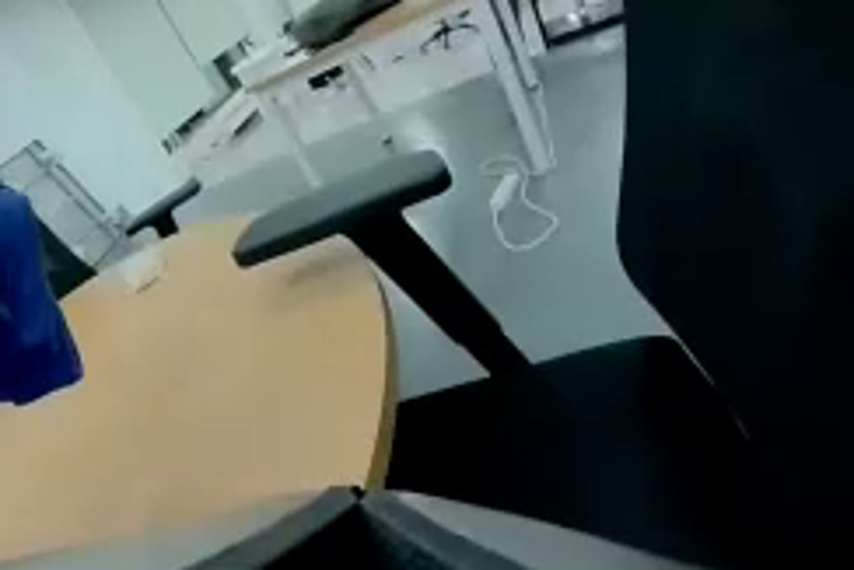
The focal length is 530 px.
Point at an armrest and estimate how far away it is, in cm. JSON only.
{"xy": [369, 197], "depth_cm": 52.3}
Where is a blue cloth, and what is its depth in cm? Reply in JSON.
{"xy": [8, 340], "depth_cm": 31.5}
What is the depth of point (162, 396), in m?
0.533
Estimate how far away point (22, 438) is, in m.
0.605
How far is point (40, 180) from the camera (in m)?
4.077
